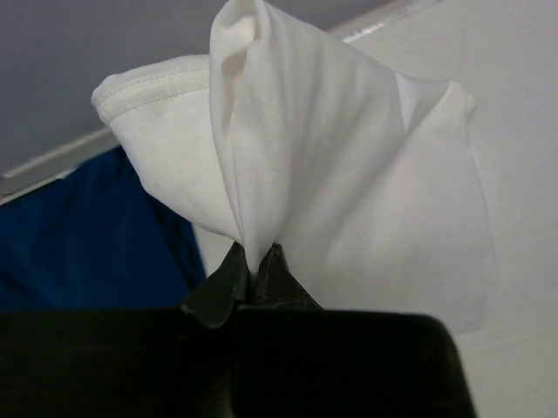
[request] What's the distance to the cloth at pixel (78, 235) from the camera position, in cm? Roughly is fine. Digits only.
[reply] 33
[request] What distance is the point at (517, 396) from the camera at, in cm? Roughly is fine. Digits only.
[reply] 27
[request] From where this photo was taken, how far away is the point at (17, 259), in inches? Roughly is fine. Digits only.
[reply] 14
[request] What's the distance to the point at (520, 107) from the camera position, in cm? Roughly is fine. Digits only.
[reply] 29
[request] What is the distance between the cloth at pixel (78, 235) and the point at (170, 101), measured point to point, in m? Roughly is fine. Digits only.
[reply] 0.26
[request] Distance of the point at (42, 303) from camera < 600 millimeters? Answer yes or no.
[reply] Yes
